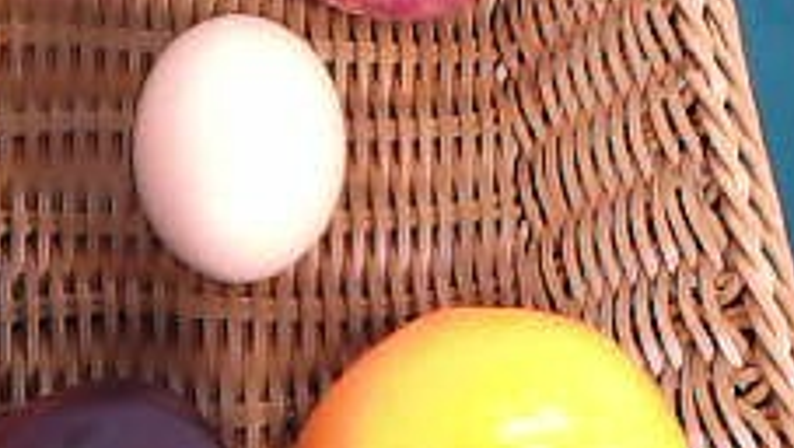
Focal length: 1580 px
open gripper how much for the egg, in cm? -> ~4.2 centimetres
